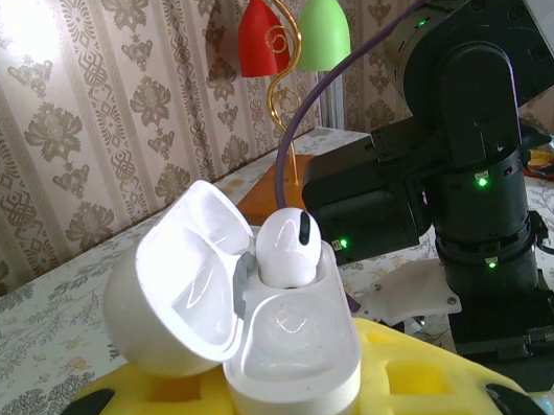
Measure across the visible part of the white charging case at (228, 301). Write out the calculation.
Actual size ~ 4.1 cm
Edge pixels: (139, 241), (358, 389)
Apparent size = sqrt((358 - 139)**2 + (389 - 241)**2) = 264 px
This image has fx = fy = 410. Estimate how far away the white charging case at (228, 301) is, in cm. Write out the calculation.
Depth = focal length * actual size / apparent size = 410 * 4.1 / 264 = 6.4 cm
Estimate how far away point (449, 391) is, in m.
0.065
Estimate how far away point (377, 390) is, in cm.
6.5
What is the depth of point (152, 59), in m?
0.583
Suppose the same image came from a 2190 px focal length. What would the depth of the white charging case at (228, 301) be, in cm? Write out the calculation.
Depth = focal length * actual size / apparent size = 2190 * 4.1 / 264 = 34.0 cm
